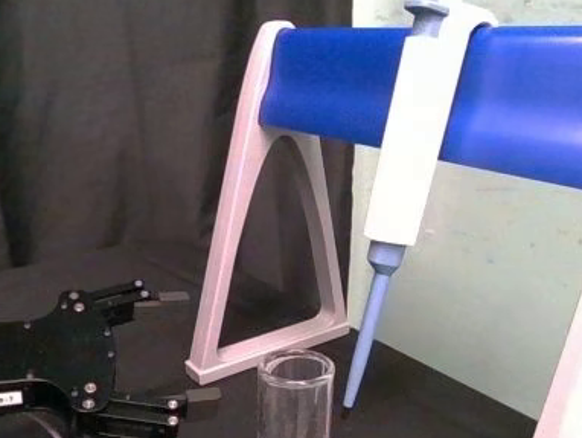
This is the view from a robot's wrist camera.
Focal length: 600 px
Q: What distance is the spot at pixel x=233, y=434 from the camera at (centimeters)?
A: 42.5 cm
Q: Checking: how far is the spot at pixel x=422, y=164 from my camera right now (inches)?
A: 12.3 in
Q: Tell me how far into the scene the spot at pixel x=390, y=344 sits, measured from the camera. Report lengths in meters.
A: 1.014 m
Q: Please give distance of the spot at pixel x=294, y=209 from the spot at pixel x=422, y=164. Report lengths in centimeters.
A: 63.7 cm
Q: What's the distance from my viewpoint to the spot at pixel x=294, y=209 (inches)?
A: 37.3 in
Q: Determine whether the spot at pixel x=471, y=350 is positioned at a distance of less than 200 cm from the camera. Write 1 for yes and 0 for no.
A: 1
